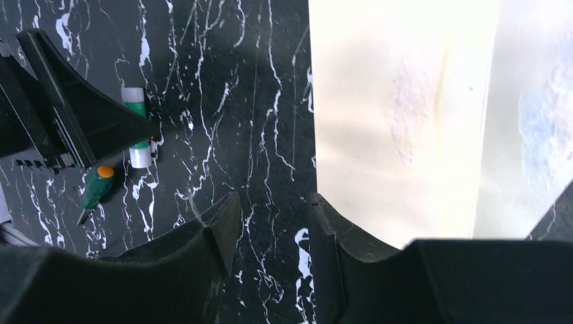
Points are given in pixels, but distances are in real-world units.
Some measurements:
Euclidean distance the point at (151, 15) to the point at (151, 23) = 0.007 metres
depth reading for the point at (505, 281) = 0.032 metres
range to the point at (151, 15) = 0.265 metres
